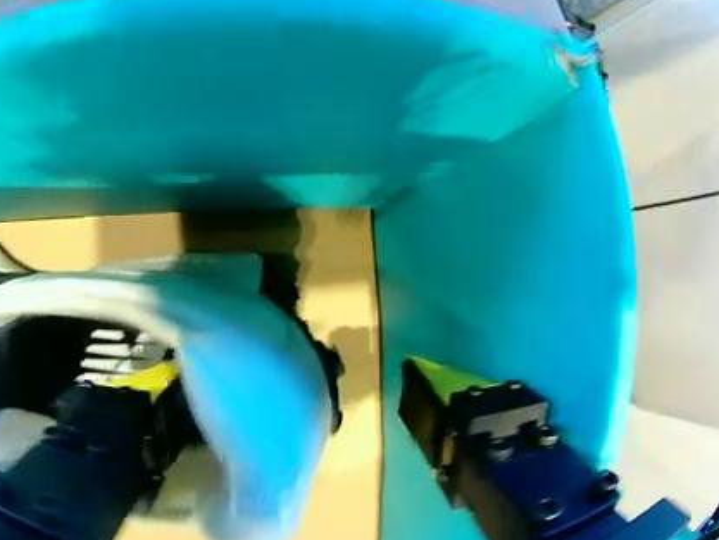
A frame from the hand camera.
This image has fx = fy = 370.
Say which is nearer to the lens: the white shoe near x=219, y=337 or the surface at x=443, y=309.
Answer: Pretty sure it's the white shoe near x=219, y=337.
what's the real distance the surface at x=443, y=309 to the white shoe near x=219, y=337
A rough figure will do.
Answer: It comes to 3 inches.
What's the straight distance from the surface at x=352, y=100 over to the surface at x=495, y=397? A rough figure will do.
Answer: Just about 3 inches.
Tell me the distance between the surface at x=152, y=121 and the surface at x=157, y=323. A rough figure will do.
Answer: Estimated: 2 inches.
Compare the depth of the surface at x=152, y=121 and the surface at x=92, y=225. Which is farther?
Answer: The surface at x=92, y=225 is the more distant one.
